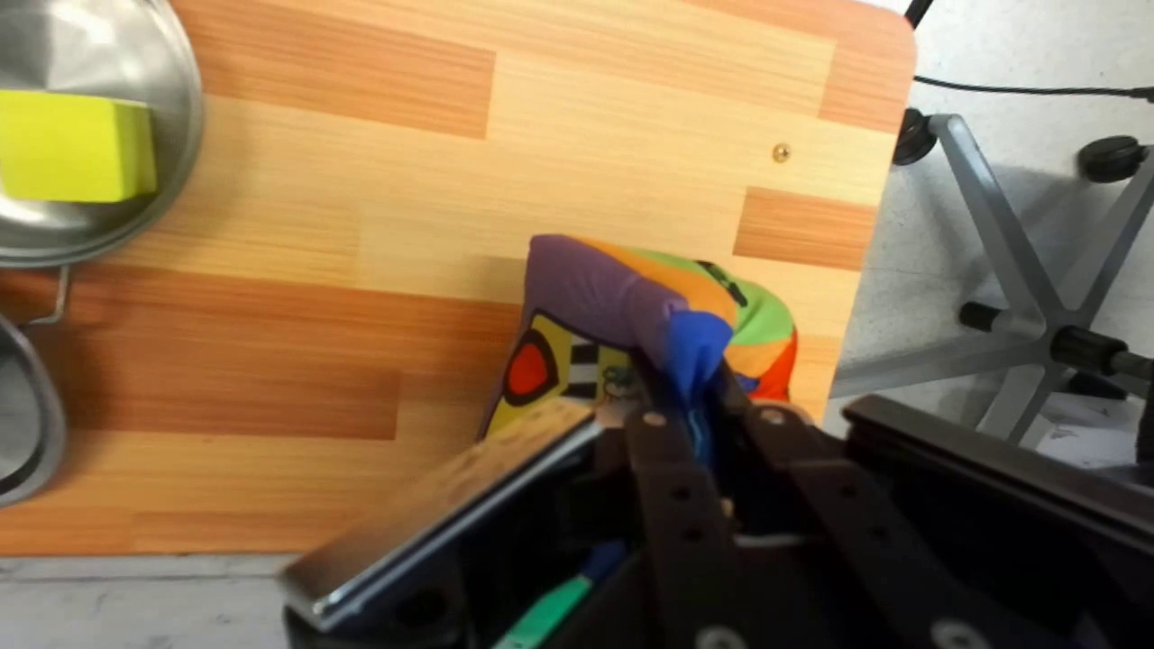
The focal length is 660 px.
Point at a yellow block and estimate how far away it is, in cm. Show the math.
Location: (73, 145)
Edges: (78, 95), (78, 203)
Size in the image = 203 - 95 = 108 px
Actual size ≈ 3.0 cm
Depth = focal length * actual size / size in the image = 660 * 3.0 / 108 = 18.3 cm
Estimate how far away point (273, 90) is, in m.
0.226
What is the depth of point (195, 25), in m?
0.215
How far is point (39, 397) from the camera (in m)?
0.210
